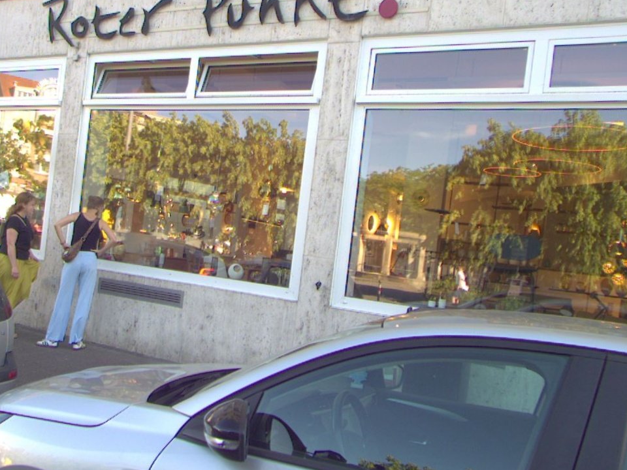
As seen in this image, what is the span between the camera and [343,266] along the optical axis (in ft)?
21.4

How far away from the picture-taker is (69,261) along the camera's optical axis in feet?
22.8

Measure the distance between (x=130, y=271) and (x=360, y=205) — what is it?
2.85 metres

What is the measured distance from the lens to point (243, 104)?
23.0 feet

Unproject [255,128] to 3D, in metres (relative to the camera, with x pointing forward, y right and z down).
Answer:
(12.09, -1.12, -1.92)

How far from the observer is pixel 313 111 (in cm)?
675

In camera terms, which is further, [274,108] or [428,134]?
[428,134]

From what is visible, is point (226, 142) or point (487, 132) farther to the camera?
point (226, 142)

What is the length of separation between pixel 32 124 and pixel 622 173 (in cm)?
1273

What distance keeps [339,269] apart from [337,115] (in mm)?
1501

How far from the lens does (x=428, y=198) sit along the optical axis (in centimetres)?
1170

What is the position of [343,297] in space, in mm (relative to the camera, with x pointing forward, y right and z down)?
(6496, 276, 601)

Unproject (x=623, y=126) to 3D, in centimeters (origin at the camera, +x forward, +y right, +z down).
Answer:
(639, 277, -94)

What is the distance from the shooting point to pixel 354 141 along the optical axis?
259 inches

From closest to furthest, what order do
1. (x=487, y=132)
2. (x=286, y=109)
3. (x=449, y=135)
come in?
(x=286, y=109) → (x=487, y=132) → (x=449, y=135)

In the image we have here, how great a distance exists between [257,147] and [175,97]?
15.8 feet

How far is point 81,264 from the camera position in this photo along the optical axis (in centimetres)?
706

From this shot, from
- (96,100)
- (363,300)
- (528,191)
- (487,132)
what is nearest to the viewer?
(363,300)

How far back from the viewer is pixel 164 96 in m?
7.54

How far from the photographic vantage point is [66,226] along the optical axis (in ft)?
23.1

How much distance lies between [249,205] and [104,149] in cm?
421

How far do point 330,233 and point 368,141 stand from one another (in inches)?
40.6

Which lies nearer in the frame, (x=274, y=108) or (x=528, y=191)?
(x=274, y=108)
